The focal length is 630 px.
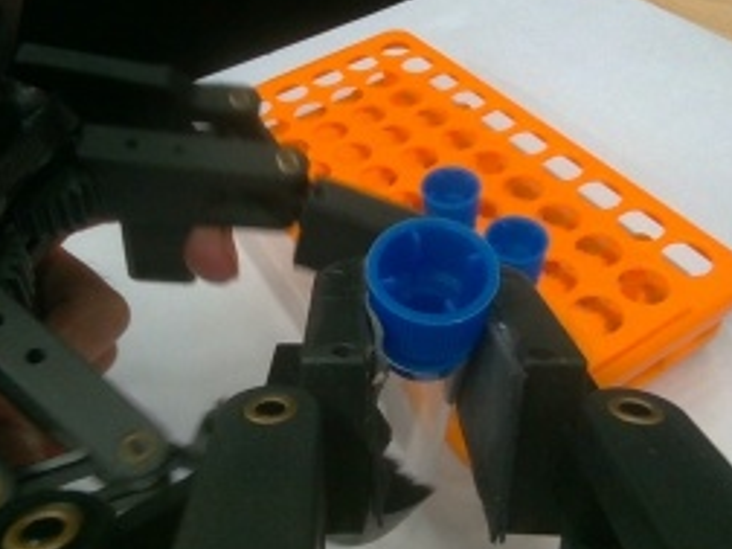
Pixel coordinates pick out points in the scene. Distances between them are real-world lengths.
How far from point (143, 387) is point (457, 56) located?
0.988 feet

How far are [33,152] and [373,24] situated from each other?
39.5cm

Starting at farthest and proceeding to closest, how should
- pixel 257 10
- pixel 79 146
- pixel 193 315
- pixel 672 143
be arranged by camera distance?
pixel 257 10 > pixel 672 143 > pixel 193 315 > pixel 79 146

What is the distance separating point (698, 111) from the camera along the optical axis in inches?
14.49

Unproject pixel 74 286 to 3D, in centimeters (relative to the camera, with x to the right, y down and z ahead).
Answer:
(-7.4, 0.3, 15.9)

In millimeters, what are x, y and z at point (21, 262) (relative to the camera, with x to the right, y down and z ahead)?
(-73, -2, 132)

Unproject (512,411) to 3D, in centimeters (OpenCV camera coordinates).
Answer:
(1.7, 1.6, 7.4)

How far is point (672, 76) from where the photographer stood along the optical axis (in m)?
0.393

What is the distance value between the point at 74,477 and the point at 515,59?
40.1 centimetres

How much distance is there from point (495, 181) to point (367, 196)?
143mm

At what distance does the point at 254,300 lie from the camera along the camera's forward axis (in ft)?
1.015

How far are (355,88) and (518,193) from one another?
11.4 centimetres

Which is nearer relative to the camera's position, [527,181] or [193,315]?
[527,181]

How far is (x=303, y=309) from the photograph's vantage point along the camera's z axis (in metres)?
0.303

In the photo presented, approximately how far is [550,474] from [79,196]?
4.42 inches

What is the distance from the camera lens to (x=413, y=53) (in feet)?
1.163

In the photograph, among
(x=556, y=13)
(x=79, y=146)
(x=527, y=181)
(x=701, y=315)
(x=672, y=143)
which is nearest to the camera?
(x=79, y=146)

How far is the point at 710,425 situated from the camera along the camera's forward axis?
243 mm

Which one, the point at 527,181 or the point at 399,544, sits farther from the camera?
the point at 527,181

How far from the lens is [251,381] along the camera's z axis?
27.9 cm

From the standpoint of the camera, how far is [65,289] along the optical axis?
157 mm

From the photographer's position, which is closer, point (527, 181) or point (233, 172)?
point (233, 172)

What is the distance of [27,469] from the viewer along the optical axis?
90 mm
